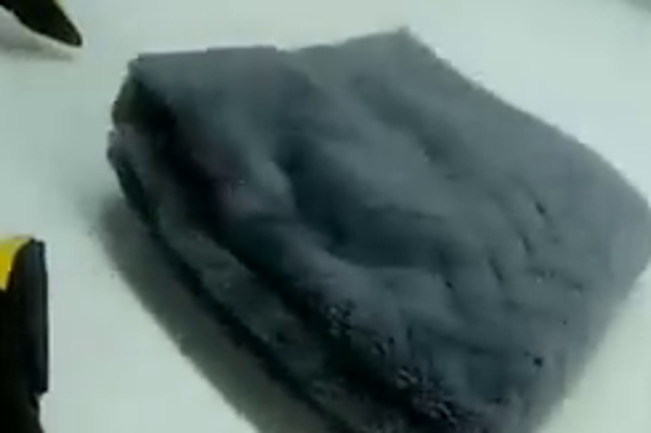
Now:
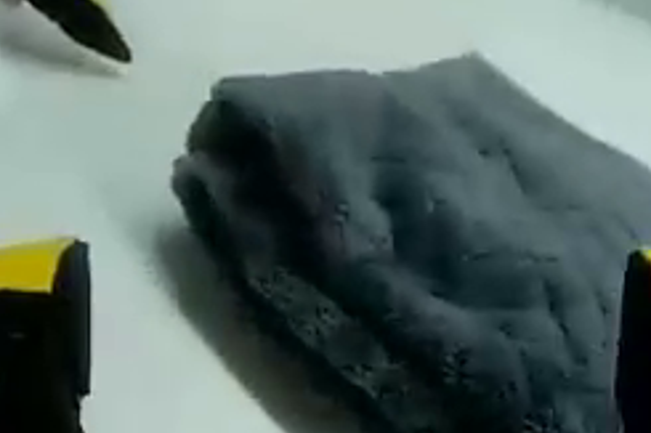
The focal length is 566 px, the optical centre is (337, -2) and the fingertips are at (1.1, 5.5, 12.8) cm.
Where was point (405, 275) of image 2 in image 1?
[303, 233]
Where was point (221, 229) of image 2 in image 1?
[142, 194]
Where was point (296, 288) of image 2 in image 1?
[203, 244]
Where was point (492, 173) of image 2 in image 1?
[395, 141]
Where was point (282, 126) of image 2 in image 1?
[182, 98]
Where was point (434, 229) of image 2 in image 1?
[327, 192]
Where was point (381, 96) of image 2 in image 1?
[280, 70]
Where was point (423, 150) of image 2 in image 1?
[318, 118]
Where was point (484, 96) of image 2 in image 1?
[398, 68]
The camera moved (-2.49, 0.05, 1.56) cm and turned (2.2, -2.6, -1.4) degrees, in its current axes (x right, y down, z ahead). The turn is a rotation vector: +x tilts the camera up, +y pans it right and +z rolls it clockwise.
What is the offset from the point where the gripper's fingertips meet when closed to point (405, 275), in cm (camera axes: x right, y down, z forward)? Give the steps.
In image 1: (303, 233)
Lens distortion: too large to triangulate
Estimated depth ≈ 14.2 cm
Right of the camera ≈ 1.9 cm
Down from the camera ≈ 7.6 cm
From the fingertips = (right, down, depth) − fingertips = (1.9, 7.6, 14.2) − (1.1, 5.5, 12.8) = (0.8, 2.1, 1.4) cm
Between the fingers? no
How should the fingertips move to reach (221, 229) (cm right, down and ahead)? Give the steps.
In image 1: (142, 194)
Lens distortion: too large to triangulate
Estimated depth ≈ 16.3 cm
Right of the camera ≈ -3.6 cm
Down from the camera ≈ 7.2 cm
From the fingertips = (right, down, depth) − fingertips = (-3.6, 7.2, 16.3) − (1.1, 5.5, 12.8) = (-4.7, 1.7, 3.5) cm
Between the fingers? no
